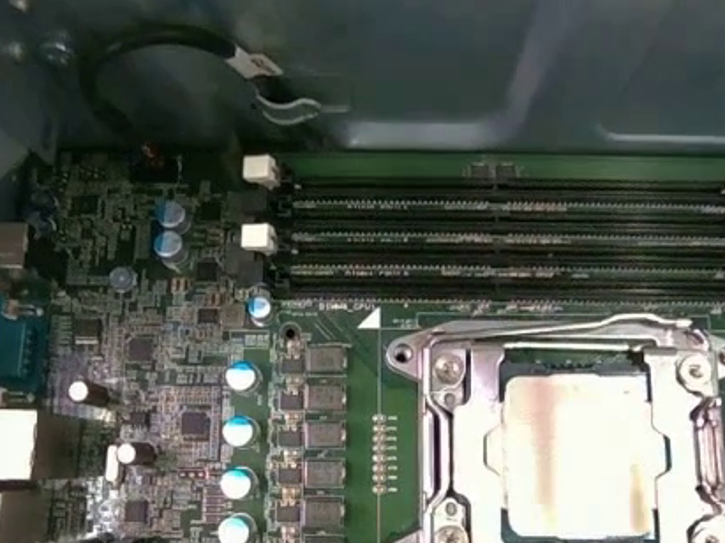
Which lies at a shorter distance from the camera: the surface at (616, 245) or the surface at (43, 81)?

That would be the surface at (43, 81).

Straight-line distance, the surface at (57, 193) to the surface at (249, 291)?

Straight line: 6.7 cm.

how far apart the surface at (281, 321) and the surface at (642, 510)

Around 11.1 cm, point to point.

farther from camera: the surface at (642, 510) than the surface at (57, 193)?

No.

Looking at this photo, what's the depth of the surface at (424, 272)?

It's 20.5 cm away.

